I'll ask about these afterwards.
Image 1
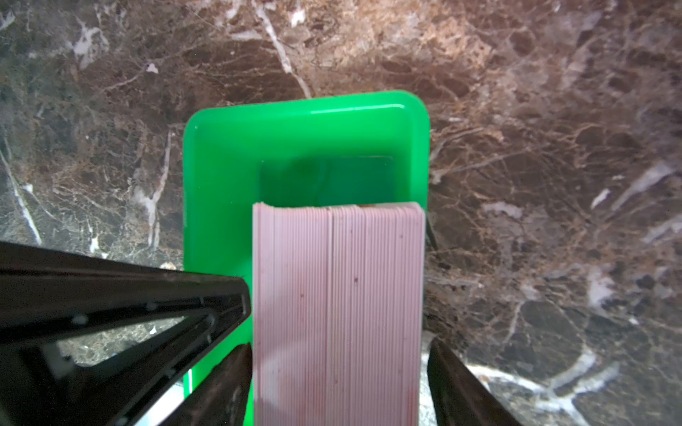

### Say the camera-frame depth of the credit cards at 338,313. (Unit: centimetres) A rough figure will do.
8 cm

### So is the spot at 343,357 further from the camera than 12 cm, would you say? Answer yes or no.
No

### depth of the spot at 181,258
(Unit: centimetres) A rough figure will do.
15 cm

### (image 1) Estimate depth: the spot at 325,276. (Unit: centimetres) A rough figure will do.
8 cm

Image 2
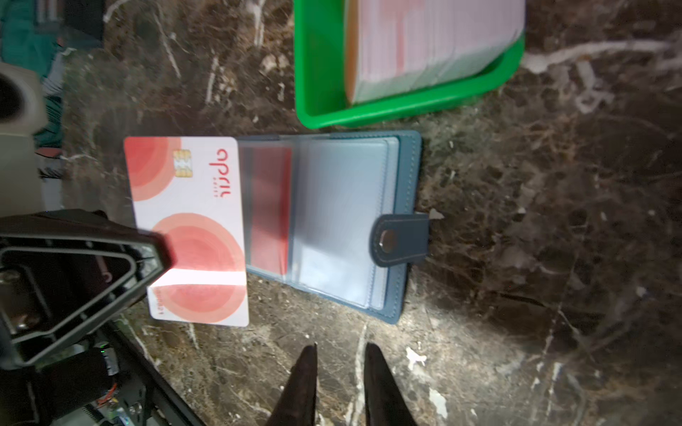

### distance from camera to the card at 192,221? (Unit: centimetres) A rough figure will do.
10 cm

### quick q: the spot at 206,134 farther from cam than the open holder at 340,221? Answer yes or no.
Yes

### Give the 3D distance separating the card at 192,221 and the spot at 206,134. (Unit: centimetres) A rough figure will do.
16 cm

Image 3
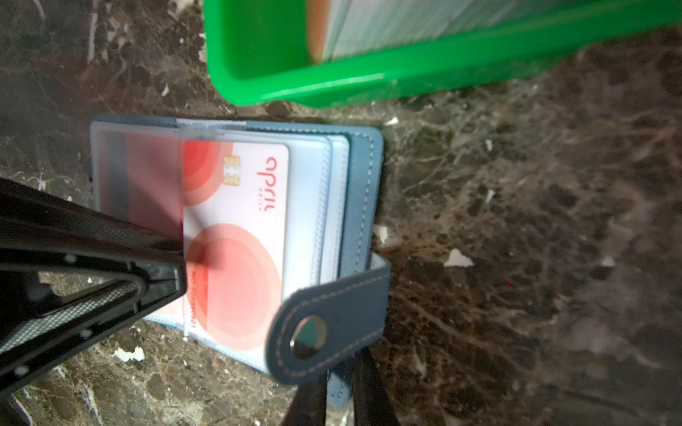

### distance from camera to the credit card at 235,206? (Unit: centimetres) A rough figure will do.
10 cm

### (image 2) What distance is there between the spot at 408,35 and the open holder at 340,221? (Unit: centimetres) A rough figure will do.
10 cm

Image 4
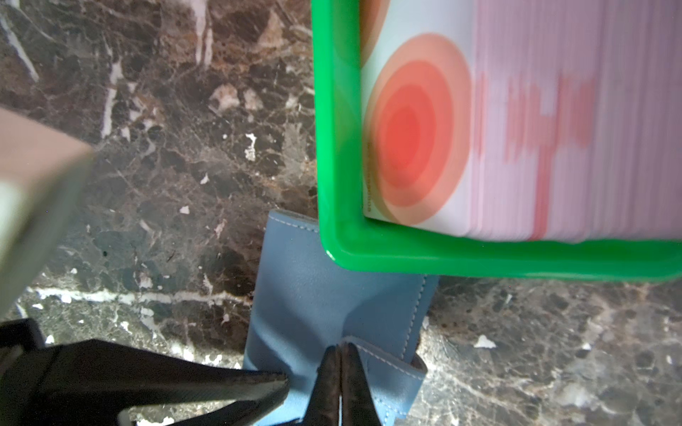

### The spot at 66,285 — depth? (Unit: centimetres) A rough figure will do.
16 cm

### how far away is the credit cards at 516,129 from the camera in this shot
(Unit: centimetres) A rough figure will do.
6 cm

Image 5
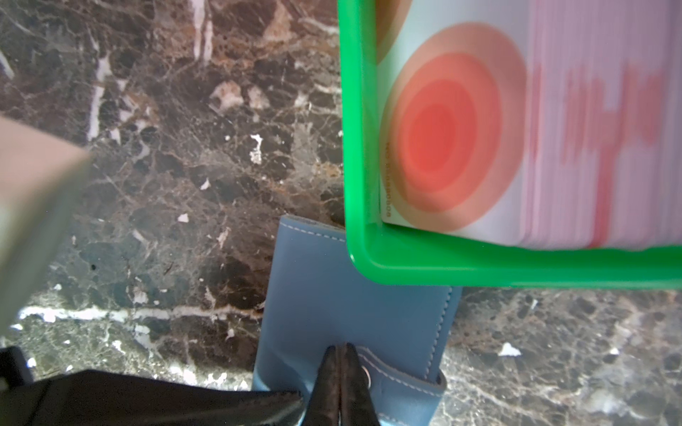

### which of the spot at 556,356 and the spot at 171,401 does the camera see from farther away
The spot at 556,356

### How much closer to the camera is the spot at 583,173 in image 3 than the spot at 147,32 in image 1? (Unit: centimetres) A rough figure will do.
9 cm

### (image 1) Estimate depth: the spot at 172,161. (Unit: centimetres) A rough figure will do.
15 cm

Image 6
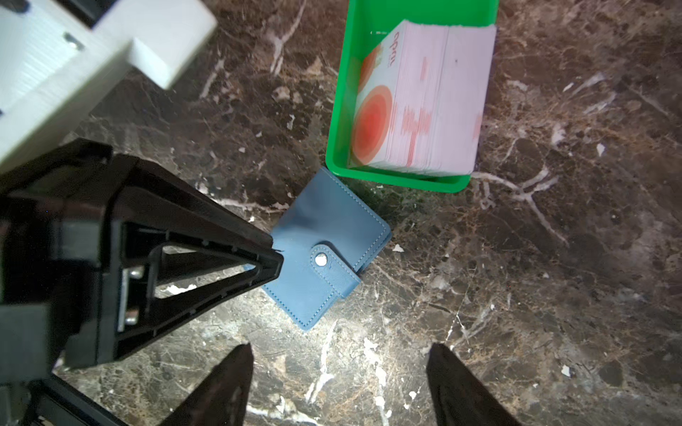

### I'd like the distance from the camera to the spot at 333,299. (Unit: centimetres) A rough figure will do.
19 cm

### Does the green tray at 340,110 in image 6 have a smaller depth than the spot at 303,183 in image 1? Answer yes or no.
No

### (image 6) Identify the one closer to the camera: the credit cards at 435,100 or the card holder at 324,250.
The credit cards

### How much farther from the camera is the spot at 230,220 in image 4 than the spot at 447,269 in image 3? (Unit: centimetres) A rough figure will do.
4 cm

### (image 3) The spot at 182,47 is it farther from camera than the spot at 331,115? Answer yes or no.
Yes

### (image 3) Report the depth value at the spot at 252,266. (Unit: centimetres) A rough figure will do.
10 cm

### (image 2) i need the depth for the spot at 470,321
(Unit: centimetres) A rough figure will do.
13 cm

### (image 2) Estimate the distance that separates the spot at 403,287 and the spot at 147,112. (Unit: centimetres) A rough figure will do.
33 cm

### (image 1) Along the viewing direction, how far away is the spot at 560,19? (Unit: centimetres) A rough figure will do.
10 cm

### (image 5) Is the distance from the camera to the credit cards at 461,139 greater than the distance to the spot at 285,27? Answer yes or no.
No

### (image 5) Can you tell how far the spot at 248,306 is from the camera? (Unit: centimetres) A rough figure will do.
12 cm

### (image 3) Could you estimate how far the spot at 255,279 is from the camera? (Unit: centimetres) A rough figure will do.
10 cm

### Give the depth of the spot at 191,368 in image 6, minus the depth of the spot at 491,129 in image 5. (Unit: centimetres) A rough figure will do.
17 cm

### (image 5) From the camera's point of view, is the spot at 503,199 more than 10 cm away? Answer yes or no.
No

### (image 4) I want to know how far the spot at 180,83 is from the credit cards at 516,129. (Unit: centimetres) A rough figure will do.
15 cm

